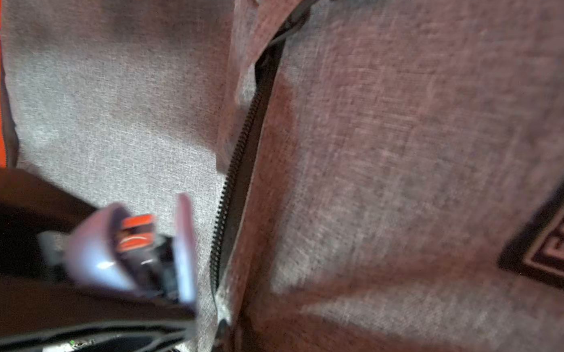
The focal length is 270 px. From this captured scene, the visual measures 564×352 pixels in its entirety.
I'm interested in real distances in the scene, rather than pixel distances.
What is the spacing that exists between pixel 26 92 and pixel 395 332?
0.860 feet

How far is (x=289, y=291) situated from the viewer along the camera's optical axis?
104mm

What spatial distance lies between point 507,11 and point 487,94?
0.018 metres

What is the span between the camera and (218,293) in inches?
3.99

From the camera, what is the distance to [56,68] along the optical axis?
0.164 metres

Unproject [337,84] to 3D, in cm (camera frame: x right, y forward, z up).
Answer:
(1.6, 8.5, 2.5)

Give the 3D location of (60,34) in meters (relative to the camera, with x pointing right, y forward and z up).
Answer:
(-0.147, 0.158, 0.088)

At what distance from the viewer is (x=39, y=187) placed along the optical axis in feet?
0.271

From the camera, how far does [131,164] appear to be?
0.477ft

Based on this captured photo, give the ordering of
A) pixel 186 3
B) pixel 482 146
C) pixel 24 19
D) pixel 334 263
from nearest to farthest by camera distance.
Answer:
pixel 482 146, pixel 334 263, pixel 186 3, pixel 24 19

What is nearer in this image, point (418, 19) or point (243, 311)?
point (418, 19)

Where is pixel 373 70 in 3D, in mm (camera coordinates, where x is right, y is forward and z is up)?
(24, 80, 27)

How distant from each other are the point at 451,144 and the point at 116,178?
0.528ft

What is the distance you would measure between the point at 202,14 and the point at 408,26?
9.4 cm

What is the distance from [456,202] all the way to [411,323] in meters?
0.038

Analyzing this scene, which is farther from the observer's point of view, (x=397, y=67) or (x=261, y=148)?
(x=261, y=148)

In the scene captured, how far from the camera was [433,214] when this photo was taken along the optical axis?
7.7 cm

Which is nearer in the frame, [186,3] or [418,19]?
[418,19]

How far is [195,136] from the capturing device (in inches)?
5.17

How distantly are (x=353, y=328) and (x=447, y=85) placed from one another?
0.240 ft

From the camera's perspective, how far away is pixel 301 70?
92 mm

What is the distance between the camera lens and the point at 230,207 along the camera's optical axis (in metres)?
0.104

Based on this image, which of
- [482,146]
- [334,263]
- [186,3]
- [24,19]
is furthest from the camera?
[24,19]
